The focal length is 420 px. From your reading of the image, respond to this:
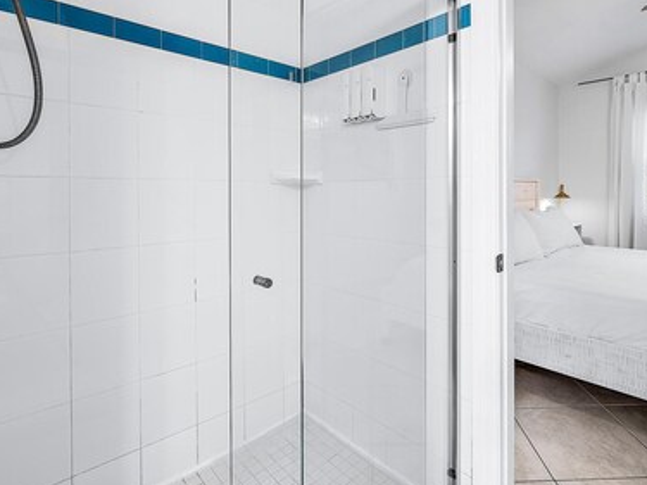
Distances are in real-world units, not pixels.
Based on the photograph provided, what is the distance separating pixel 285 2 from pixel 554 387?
8.05 ft

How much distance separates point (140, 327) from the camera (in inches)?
62.3

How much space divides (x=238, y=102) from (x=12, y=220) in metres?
0.72

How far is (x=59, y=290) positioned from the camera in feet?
4.64

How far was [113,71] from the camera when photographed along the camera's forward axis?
1426 mm

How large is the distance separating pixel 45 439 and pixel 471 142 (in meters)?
1.58

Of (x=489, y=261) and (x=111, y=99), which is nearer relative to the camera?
(x=489, y=261)

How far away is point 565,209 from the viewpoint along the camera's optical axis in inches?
173

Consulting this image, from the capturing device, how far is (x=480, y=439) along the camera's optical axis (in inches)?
51.5

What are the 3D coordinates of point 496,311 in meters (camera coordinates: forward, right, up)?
(1.24, 0.54, -0.21)

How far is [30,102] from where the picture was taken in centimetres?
129

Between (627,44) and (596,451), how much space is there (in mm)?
3726

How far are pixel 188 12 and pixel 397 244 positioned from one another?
1.13 metres

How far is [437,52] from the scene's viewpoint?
129 cm

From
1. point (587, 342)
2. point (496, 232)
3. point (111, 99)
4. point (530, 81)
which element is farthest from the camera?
point (530, 81)

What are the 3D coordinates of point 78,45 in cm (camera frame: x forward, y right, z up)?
(135, -74, 62)

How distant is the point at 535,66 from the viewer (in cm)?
388

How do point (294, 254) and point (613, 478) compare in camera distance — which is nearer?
point (294, 254)

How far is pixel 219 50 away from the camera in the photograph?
1.57 m

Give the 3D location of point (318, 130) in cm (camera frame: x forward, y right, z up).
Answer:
(123, -1, 34)

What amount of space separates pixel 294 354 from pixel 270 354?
90 mm

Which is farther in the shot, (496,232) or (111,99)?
(111,99)

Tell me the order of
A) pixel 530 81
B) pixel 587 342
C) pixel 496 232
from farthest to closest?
pixel 530 81 > pixel 587 342 > pixel 496 232
